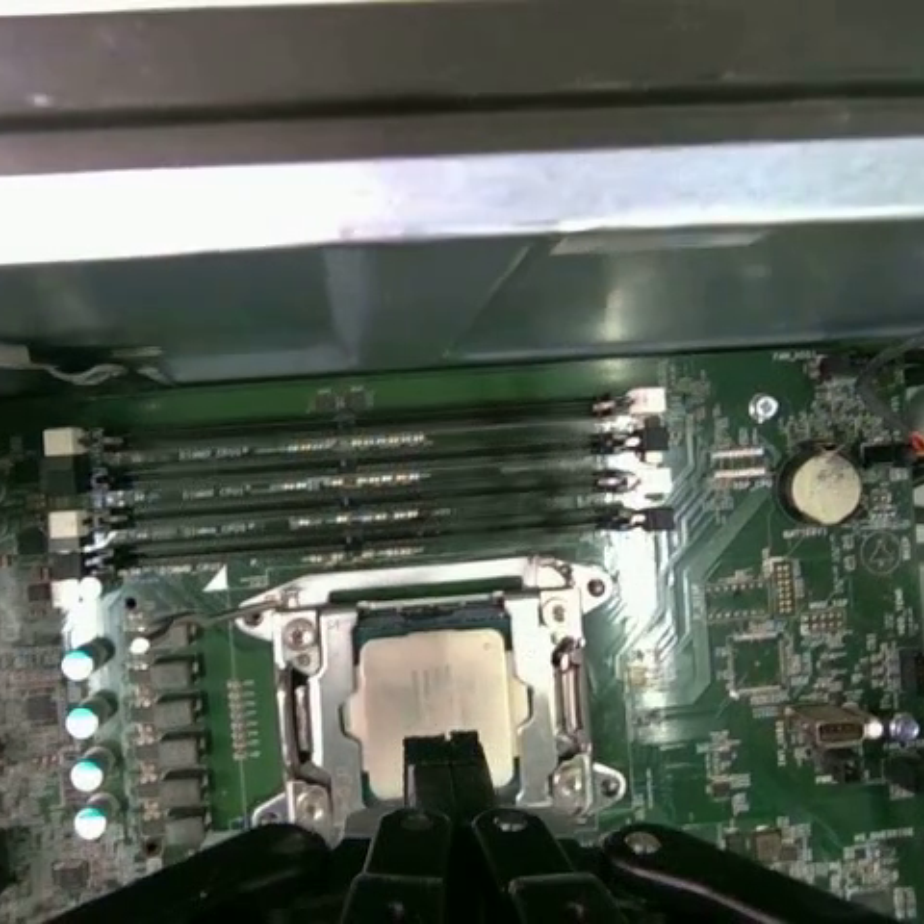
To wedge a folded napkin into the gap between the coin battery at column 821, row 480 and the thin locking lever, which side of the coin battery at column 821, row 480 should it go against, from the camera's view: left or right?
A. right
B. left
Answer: B.
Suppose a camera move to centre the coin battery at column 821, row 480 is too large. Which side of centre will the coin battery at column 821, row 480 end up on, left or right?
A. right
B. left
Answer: B.
